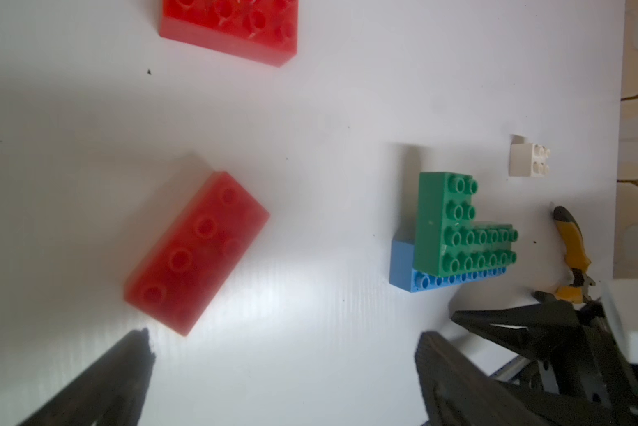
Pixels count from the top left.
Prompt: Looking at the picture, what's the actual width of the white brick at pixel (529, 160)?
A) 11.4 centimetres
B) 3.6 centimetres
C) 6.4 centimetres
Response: B) 3.6 centimetres

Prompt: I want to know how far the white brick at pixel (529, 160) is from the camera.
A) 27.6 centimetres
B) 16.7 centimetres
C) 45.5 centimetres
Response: A) 27.6 centimetres

